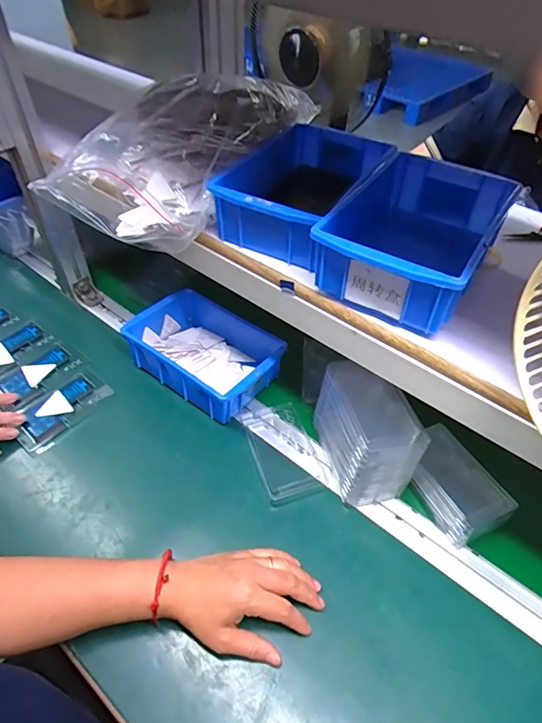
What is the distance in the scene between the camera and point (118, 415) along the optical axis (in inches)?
24.24

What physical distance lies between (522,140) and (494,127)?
0.184ft

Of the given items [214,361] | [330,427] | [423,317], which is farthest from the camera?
[214,361]

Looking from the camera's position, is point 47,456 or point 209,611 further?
point 47,456

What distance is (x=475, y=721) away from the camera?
16.01 inches

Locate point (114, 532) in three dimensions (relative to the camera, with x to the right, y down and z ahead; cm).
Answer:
(-17.7, 19.3, 52.1)

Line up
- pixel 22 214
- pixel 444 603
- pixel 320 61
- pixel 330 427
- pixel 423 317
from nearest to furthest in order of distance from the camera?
pixel 423 317 → pixel 444 603 → pixel 330 427 → pixel 22 214 → pixel 320 61

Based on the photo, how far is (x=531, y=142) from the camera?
34.59 inches

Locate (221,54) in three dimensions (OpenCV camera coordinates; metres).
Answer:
(-0.075, -0.467, 0.702)

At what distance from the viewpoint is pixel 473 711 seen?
1.352 feet

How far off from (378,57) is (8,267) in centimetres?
88.1

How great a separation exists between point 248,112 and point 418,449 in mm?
411

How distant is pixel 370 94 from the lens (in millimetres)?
1092

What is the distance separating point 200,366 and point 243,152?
291 mm

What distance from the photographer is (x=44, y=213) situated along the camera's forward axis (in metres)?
0.669

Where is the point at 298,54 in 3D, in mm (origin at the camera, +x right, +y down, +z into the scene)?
(61, -688, 1035)

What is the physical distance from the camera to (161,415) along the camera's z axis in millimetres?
616

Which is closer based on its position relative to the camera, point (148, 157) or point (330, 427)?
point (148, 157)

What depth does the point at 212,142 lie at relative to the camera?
19.34 inches

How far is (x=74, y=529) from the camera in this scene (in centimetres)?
51.9

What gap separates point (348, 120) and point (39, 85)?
719 millimetres

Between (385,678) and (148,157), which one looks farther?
(148,157)

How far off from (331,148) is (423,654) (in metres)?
0.546
